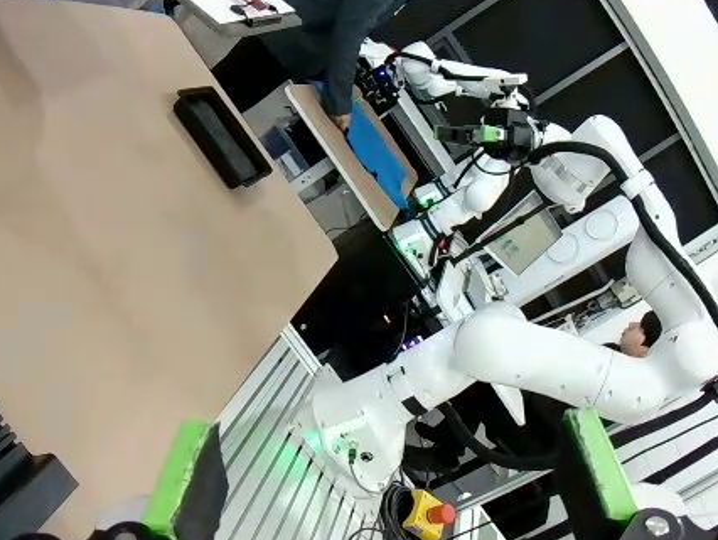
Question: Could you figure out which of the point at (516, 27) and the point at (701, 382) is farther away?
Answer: point at (516, 27)

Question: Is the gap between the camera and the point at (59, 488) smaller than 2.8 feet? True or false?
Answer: True

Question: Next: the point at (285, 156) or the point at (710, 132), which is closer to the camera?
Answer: point at (285, 156)

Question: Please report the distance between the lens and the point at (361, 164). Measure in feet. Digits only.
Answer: 7.2

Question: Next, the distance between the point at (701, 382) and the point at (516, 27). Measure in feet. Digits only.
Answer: 13.6

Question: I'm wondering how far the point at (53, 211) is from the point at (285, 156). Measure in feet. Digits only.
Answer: 5.8

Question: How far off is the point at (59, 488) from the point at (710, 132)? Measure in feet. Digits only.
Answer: 16.2

